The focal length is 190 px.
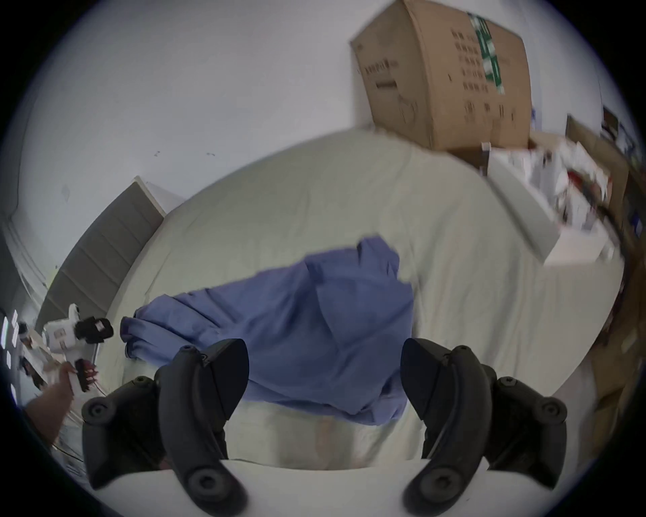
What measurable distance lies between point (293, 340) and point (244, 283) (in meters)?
0.143

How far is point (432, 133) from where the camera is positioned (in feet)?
1.365

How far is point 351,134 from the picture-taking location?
2.545ft

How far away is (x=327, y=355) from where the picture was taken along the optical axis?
0.182 meters

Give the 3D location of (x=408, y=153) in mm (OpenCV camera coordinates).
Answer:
(259, -317, 483)

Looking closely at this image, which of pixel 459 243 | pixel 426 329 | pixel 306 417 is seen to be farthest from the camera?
pixel 459 243

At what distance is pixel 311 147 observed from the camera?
778 mm

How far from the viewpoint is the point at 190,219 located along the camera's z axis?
0.678 metres

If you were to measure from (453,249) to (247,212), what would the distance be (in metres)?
0.497

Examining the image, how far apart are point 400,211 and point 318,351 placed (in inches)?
10.79

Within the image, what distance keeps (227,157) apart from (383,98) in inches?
34.23

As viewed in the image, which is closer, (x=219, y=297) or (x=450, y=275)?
(x=450, y=275)

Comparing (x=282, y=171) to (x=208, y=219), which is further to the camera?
(x=282, y=171)

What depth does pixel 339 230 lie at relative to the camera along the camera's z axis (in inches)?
13.30

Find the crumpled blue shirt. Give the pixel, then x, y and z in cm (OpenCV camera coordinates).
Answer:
(297,325), at (-3.0, 7.9, 21.4)

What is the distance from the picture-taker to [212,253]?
42.3 centimetres

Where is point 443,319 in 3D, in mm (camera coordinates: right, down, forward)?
(143, 71, 189)

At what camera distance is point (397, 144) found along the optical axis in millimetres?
551
